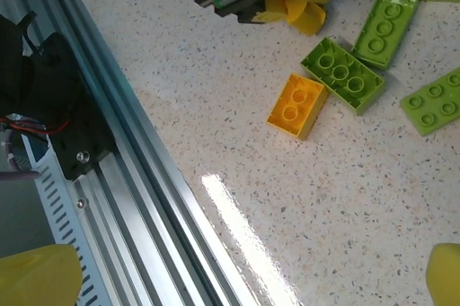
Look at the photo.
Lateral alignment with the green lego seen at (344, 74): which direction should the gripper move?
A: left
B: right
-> B
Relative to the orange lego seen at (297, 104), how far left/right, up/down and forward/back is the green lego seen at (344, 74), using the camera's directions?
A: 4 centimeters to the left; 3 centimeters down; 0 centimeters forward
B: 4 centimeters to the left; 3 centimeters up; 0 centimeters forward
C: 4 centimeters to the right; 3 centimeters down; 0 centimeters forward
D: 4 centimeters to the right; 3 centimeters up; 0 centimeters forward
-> D
